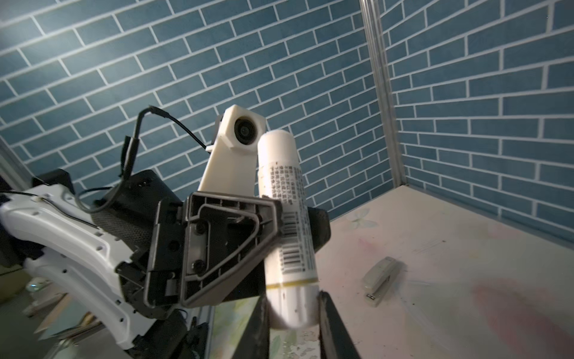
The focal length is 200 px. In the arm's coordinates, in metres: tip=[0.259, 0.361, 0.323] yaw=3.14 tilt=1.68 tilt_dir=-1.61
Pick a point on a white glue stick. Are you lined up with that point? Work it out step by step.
White glue stick: pixel (287, 199)
Where the gripper would land if lowered straight down: (289, 304)
Error right in the image ~ 0.012 m
Error up in the image ~ 0.021 m
Image right, in the arm's axes = (cos(yaw), sin(yaw)) = (cos(3.14), sin(3.14)) = (-1.000, 0.002)
Image up, in the arm's axes = (-sin(yaw), cos(yaw)) = (-0.002, -1.000)
Move = error right * image right + error up * image up = 0.012 * (-1.000, 0.002) + 0.021 * (-0.002, -1.000) = (-0.012, -0.021) m
Target = tip + move = (0.259, 0.361) + (-0.012, -0.021) = (0.247, 0.340) m
Length of the move = sqrt((-0.012)**2 + (-0.021)**2) = 0.024 m
Lined up (within 0.02 m)? 0.024 >= 0.02, so no
